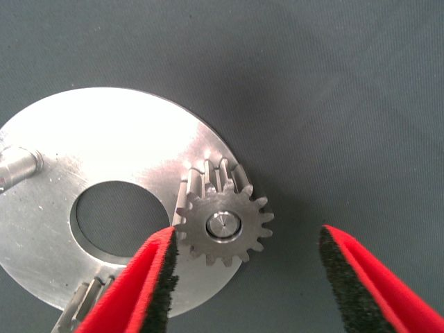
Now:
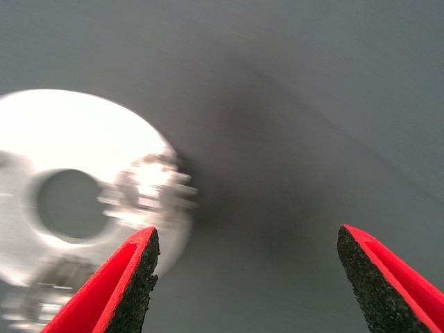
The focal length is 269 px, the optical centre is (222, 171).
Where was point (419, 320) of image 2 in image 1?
on the gripper
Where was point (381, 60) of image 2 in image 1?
out of view
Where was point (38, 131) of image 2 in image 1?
[90, 136]
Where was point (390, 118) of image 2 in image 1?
out of view
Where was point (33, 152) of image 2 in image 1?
[82, 161]
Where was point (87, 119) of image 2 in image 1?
[150, 124]
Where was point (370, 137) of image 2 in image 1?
out of view
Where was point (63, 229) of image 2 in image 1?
[109, 248]
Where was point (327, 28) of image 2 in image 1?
out of view
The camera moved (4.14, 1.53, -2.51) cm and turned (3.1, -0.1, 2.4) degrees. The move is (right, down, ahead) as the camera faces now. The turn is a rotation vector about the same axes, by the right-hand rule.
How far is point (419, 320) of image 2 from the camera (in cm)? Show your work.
In image 1: it moves with the camera, so can't triangulate
Estimated depth ≈ 5.8 cm
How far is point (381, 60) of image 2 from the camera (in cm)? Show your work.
In image 1: out of view, so can't triangulate
Estimated depth ≈ 15.8 cm
